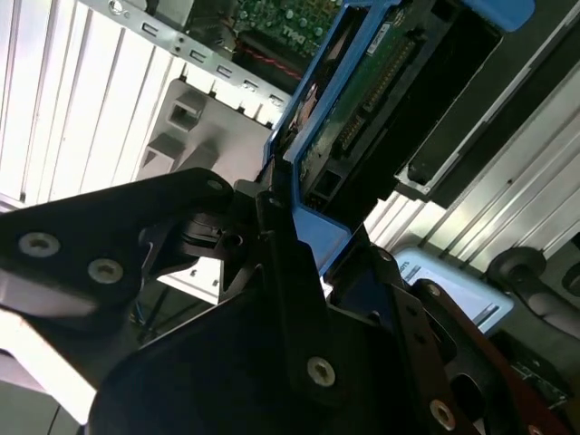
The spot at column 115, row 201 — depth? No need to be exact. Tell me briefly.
The distance between the lens and the spot at column 115, row 201 is 9 centimeters.

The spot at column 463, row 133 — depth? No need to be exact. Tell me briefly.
The distance between the lens and the spot at column 463, row 133 is 29 centimeters.

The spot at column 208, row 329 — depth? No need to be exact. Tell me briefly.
The distance between the lens and the spot at column 208, row 329 is 7 centimeters.

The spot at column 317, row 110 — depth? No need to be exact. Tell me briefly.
The distance between the lens and the spot at column 317, row 110 is 15 centimeters.

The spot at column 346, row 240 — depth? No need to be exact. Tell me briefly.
The distance between the lens and the spot at column 346, row 240 is 13 centimeters.

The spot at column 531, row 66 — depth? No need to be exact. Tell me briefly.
The distance between the lens and the spot at column 531, row 66 is 26 centimeters.

